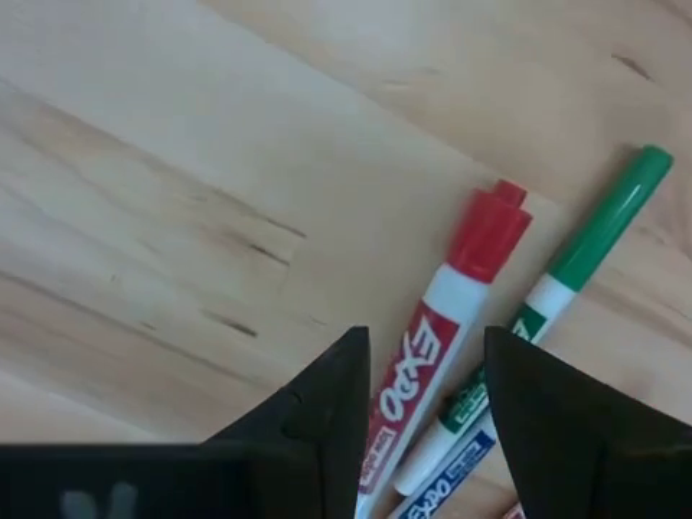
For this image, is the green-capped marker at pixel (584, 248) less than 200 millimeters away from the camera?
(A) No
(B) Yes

B

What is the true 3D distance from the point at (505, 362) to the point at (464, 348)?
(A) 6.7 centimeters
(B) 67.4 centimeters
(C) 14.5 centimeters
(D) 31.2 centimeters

A

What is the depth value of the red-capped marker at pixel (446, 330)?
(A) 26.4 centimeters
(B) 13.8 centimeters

B

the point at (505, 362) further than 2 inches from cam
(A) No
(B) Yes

B

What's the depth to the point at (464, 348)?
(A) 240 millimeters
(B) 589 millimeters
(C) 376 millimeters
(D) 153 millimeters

D

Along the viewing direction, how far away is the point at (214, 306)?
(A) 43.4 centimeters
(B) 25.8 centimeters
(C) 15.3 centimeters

C

